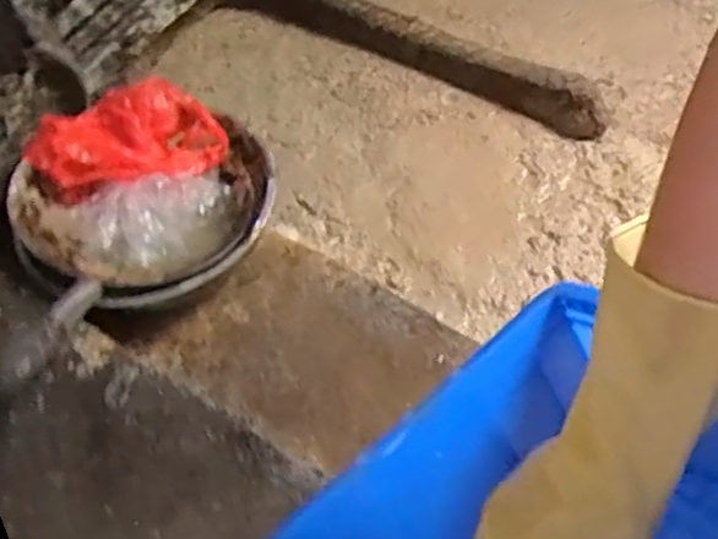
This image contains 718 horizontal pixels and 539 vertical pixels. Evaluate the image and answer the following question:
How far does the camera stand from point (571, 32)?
1.305 metres

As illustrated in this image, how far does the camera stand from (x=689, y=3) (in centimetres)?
134.7

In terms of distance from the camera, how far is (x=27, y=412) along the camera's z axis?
75.6 centimetres

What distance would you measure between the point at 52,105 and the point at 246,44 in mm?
351

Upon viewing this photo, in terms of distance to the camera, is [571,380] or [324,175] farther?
[324,175]

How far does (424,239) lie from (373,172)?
0.132 m

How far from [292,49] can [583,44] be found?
49.0 centimetres

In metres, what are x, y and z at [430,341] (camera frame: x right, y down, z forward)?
(0.082, 0.082, 0.873)

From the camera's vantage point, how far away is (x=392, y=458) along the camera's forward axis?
580mm

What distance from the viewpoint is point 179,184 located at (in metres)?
0.908

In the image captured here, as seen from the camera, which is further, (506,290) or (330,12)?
(330,12)

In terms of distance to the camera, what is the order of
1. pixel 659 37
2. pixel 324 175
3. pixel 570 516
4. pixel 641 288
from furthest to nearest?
pixel 659 37 → pixel 324 175 → pixel 570 516 → pixel 641 288

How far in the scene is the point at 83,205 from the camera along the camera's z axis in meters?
0.895

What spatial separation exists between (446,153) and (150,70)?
48.3 centimetres

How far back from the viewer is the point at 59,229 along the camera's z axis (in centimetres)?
88.0

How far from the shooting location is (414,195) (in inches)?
43.86

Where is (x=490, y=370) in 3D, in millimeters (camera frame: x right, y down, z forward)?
(104, 80, 605)

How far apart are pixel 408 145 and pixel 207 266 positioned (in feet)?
1.483

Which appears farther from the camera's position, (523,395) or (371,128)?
(371,128)

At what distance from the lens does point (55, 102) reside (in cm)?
106.4

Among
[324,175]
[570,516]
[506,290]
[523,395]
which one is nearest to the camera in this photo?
[570,516]

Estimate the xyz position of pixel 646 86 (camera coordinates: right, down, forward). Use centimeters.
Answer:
(46.4, -29.6, 123.7)

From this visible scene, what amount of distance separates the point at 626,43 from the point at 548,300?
84.2 cm
